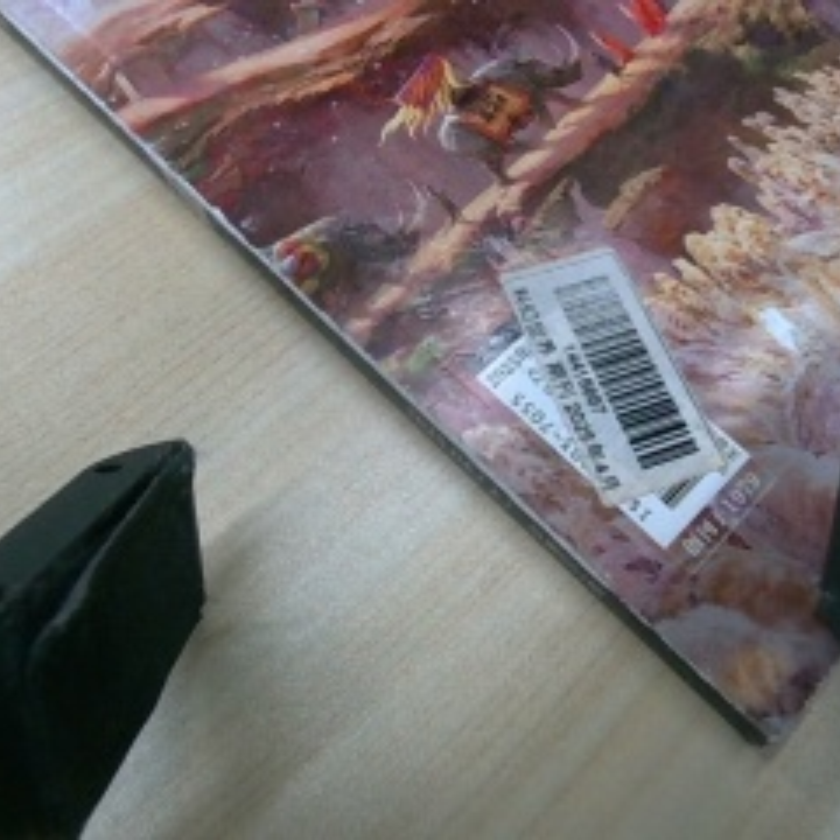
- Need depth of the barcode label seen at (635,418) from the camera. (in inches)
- 4.3 in
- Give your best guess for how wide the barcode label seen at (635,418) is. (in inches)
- 0.7 in
